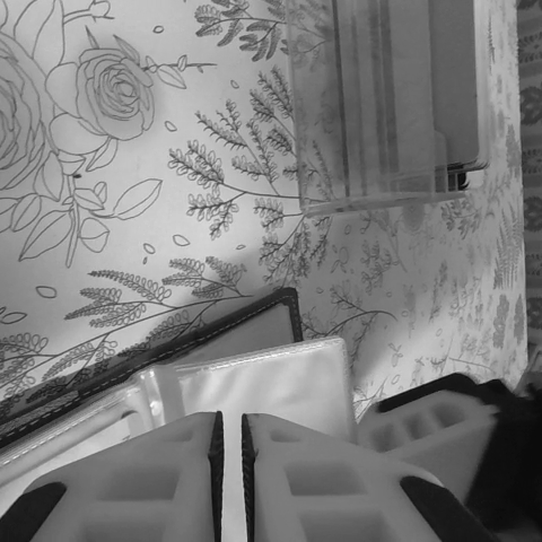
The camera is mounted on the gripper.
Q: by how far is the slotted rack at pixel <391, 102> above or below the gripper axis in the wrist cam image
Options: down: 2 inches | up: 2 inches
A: up: 2 inches
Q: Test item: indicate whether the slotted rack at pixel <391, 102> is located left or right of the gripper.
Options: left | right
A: right
